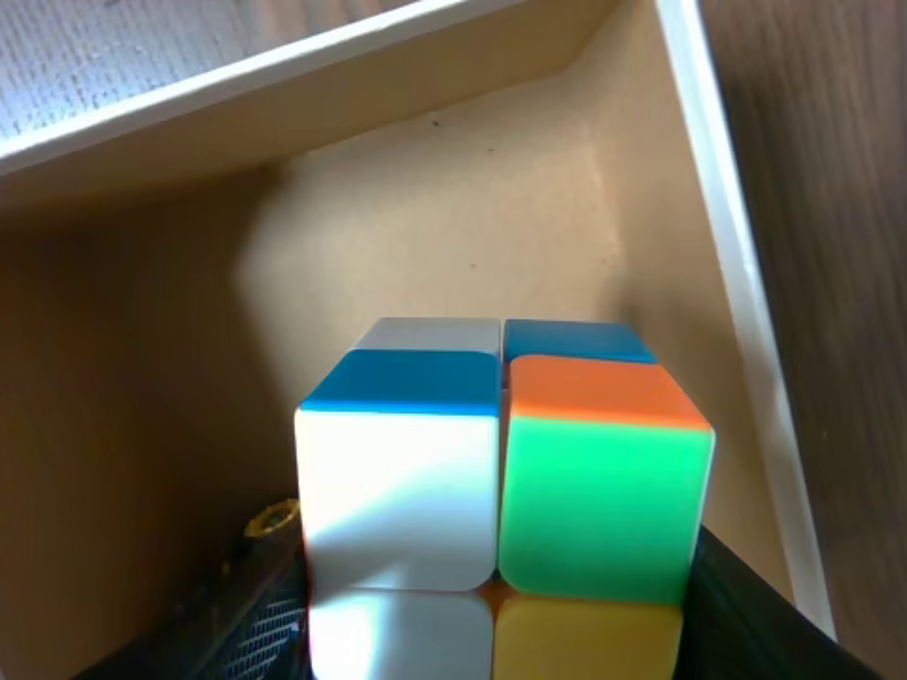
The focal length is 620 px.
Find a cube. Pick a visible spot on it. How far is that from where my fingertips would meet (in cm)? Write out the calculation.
Where the fingertips would meet: at (492, 562), depth ≈ 9.5 cm
Cube: at (609, 433), depth ≈ 7.4 cm
Ahead = object depth - fingertip depth = 7.4 - 9.5 = -2.1 cm
Right of the fingertips ≈ 1.4 cm
Down from the fingertips ≈ -2.3 cm
Distance = √(ahead² + right² + down²) = √((-2.1)² + 1.4² + (-2.3)²) = 3.4 cm
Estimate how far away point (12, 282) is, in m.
0.172
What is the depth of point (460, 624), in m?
0.080
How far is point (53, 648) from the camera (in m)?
0.154
